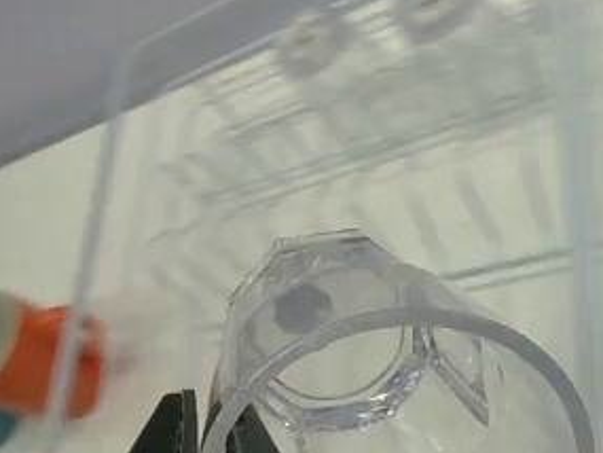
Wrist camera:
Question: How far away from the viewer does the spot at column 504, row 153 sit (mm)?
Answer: 519 millimetres

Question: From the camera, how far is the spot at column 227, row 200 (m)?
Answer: 0.648 metres

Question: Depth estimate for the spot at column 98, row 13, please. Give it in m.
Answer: 0.740 metres

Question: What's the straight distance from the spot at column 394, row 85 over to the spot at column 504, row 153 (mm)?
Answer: 114 millimetres

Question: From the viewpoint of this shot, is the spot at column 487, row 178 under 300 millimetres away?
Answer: nope

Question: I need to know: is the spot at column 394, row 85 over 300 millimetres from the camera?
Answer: yep

